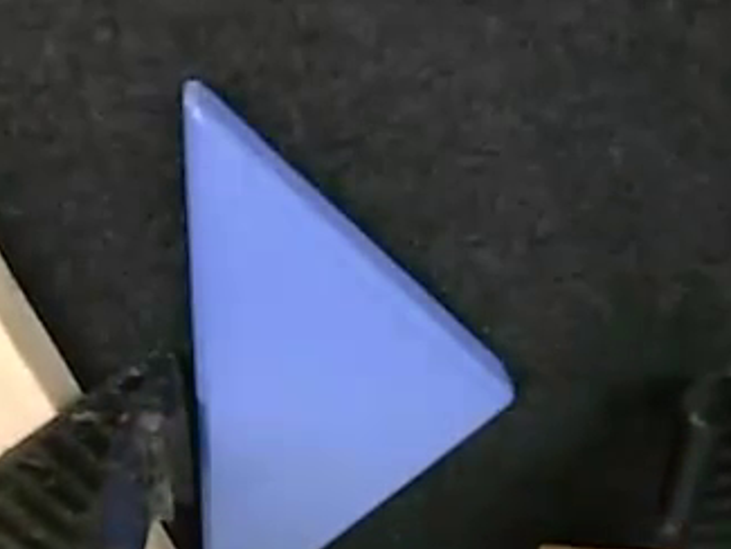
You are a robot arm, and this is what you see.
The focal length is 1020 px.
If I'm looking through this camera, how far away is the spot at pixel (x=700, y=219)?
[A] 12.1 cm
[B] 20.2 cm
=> A
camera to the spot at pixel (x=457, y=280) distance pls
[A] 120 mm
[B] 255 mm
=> A
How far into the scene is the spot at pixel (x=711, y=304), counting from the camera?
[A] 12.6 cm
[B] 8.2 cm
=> A
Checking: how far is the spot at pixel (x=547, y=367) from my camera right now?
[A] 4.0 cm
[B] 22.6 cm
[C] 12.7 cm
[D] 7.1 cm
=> C
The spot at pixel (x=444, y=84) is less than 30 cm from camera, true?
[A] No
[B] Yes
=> B
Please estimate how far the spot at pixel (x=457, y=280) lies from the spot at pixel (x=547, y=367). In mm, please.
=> 17 mm
